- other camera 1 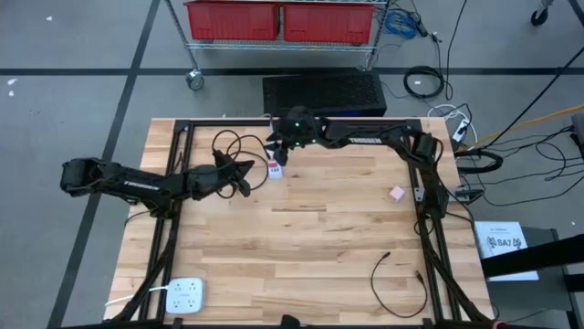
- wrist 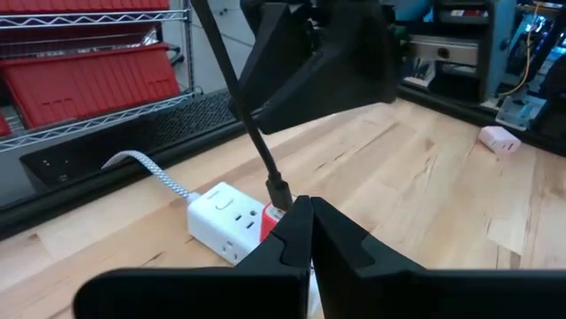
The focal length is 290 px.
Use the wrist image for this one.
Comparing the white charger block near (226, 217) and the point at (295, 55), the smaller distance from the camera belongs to the point at (295, 55).
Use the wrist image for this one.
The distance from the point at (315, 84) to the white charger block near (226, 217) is 5.6 inches.
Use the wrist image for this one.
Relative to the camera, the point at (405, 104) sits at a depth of 23.6 inches.
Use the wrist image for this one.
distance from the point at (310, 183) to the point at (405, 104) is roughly 14.2 inches
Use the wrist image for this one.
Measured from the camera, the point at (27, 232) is 9.9 inches away.
